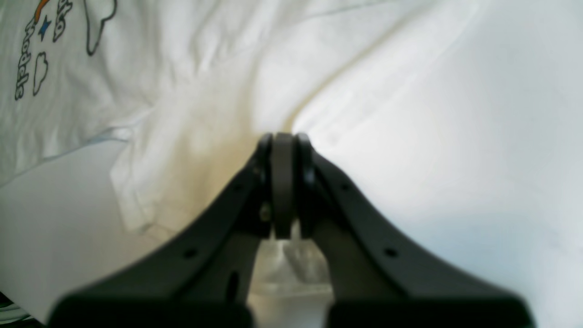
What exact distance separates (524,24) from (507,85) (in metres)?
0.022

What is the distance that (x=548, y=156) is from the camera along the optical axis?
0.081 metres

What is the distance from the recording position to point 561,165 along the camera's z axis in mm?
79

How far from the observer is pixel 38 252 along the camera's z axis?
0.220m

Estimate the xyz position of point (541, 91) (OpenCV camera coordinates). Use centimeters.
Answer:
(8.3, -2.5, 8.2)

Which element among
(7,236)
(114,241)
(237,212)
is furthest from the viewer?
(7,236)

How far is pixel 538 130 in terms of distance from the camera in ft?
0.270

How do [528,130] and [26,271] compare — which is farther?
[26,271]

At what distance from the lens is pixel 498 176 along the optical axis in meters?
0.087

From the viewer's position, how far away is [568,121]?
7.9 centimetres

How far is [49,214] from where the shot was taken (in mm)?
215

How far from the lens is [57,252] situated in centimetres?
20.5

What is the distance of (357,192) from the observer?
0.082 m

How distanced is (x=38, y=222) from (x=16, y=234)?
5.3cm

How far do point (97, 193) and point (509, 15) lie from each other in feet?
0.838

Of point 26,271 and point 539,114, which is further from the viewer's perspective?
point 26,271

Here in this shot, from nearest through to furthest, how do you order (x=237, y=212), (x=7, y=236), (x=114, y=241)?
1. (x=237, y=212)
2. (x=114, y=241)
3. (x=7, y=236)

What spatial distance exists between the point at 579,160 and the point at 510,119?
2.2 centimetres

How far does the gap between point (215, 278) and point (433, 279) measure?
0.163ft

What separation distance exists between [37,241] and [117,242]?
0.395ft

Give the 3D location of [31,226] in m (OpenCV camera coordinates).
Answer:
(-0.244, 0.058, 0.229)

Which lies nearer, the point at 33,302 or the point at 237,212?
the point at 237,212

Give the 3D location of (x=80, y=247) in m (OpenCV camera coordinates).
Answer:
(-0.165, 0.064, 0.192)
